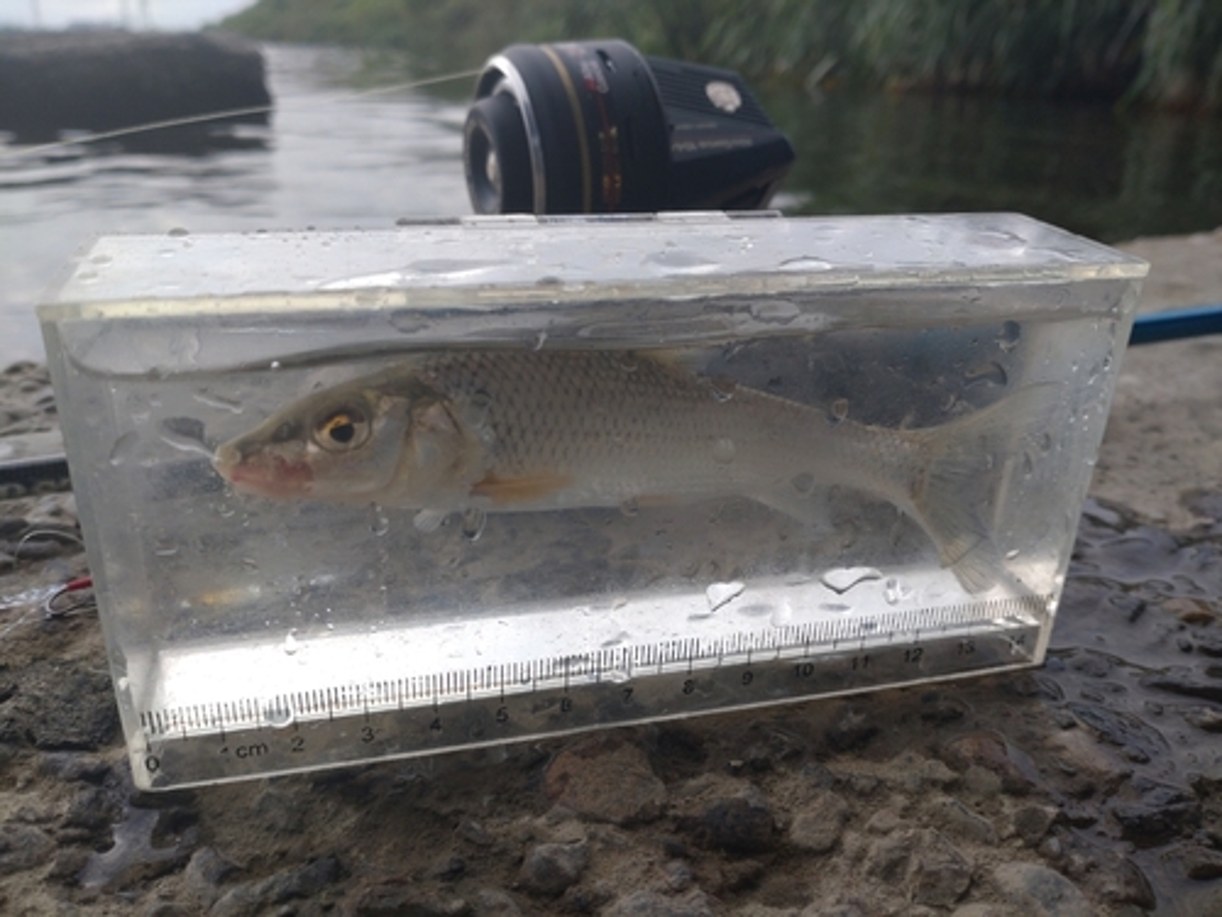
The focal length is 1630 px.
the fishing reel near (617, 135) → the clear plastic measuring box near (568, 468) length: 117 mm
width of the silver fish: 22 mm
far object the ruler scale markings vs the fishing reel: the fishing reel
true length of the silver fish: 122 mm
